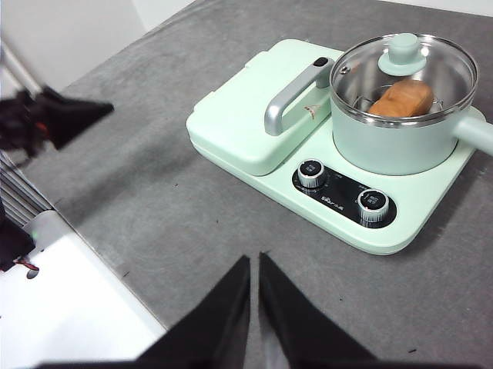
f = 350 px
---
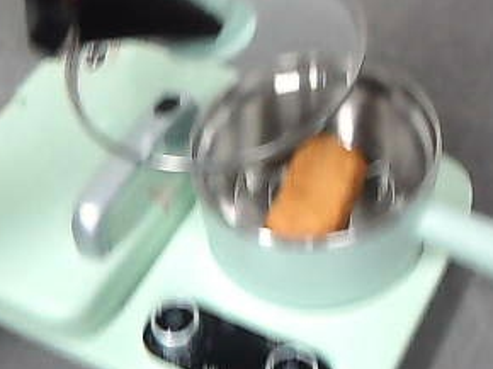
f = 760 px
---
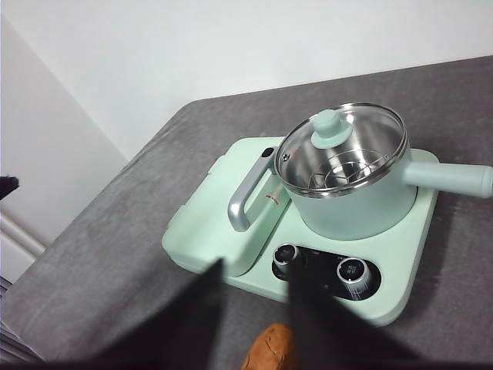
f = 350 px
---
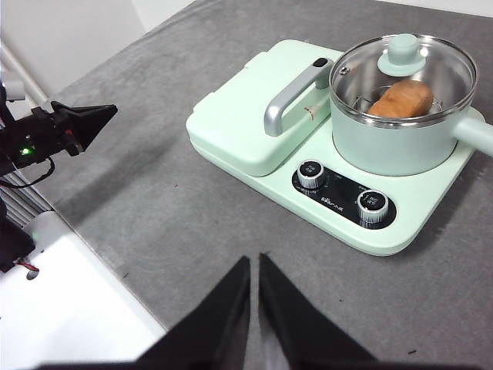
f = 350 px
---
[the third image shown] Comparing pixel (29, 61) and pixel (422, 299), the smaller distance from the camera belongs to pixel (422, 299).
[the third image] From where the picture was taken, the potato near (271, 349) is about thirty-eight centimetres away.
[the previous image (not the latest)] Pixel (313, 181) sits forty-six centimetres from the camera.
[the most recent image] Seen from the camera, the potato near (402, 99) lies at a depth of thirty-eight centimetres.
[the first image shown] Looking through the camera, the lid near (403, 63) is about thirty-eight centimetres away.
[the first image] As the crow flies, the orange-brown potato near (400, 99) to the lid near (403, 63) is four centimetres.
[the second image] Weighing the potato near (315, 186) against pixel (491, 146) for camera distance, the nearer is the potato near (315, 186).
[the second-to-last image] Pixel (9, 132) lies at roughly one hundred thirty-three centimetres from the camera.
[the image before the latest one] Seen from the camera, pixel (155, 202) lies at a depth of eighty centimetres.
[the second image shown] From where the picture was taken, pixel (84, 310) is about fifty centimetres away.
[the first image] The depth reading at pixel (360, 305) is thirty-nine centimetres.
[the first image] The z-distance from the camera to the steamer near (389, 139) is thirty-eight centimetres.
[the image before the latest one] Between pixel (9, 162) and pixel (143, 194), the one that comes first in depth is pixel (143, 194).
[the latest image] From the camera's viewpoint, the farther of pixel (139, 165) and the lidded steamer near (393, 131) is pixel (139, 165).
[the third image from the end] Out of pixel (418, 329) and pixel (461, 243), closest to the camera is pixel (461, 243).
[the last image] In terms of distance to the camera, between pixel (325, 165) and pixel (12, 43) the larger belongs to pixel (12, 43).
